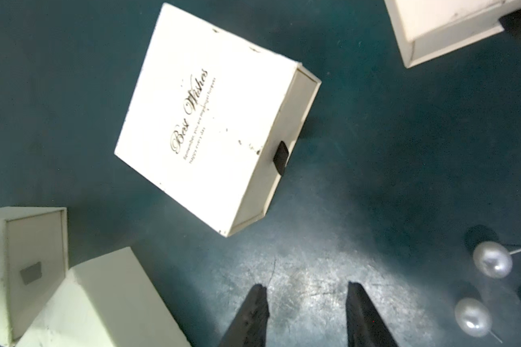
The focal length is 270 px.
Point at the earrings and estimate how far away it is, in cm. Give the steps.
Position in the image: (471, 317)
Endpoints: (462, 330), (491, 316)
Span in pixels = sqrt((491 - 462)^2 + (330 - 316)^2) = 32 px
Real span ≈ 1.3 cm
Distance = focal length * real span / span in pixels = 270 * 1.3 / 32 = 11.0 cm
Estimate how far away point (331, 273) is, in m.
0.144
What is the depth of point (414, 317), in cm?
13.1
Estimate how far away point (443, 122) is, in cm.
12.7
